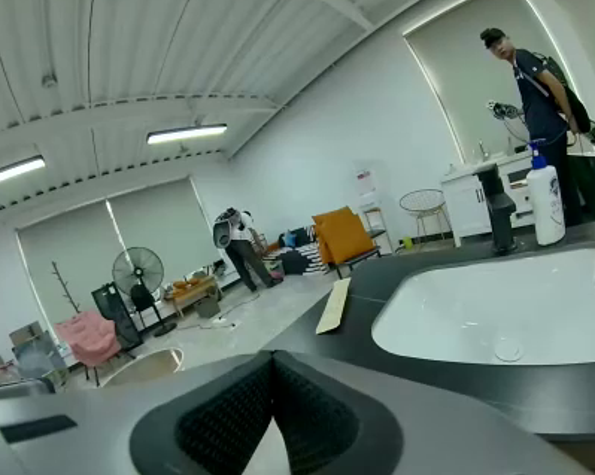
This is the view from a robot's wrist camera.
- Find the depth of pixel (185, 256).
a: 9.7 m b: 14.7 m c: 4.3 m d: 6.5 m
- c
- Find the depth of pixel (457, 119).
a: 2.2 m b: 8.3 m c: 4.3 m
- a
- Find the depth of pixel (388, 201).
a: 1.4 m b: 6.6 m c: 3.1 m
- c
